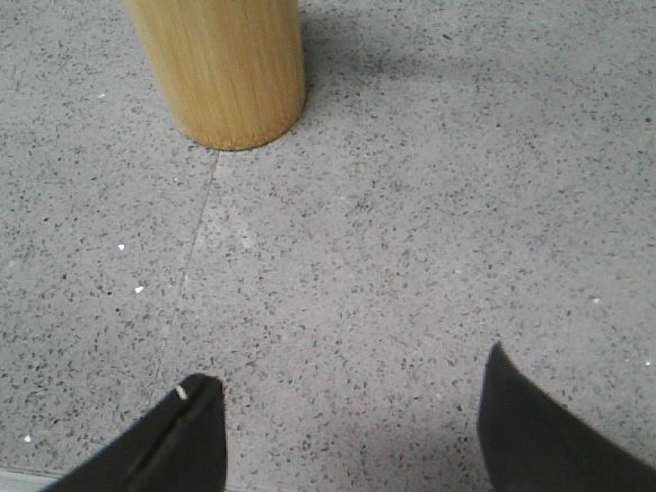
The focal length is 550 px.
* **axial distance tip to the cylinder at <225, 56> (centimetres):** 18
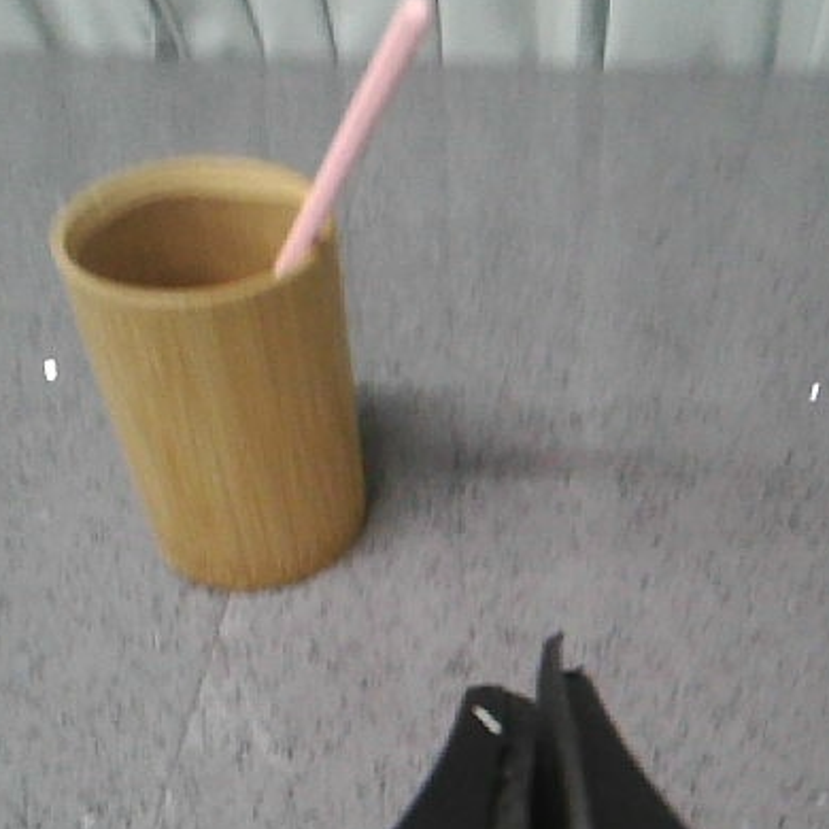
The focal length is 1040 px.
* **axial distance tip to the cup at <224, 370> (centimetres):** 20
